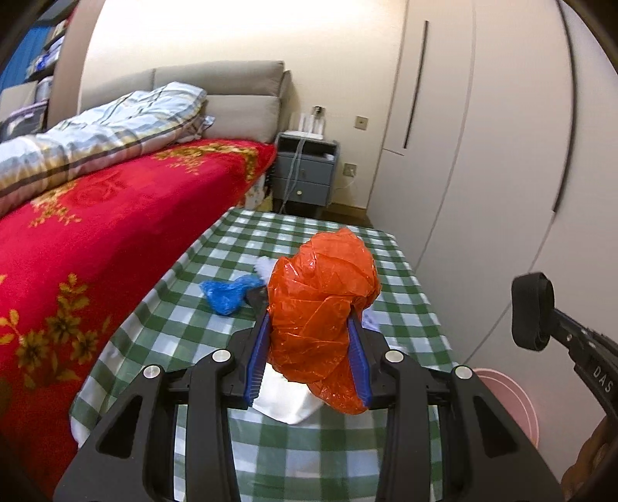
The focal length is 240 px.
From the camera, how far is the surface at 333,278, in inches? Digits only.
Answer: 4.1
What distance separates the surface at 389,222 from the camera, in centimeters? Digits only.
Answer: 120.9
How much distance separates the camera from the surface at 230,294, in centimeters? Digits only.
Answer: 33.1
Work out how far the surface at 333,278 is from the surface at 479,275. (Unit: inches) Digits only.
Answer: 23.0
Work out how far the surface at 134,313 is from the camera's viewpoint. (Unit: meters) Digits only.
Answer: 0.246
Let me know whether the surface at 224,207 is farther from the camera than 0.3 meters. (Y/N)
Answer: Y.
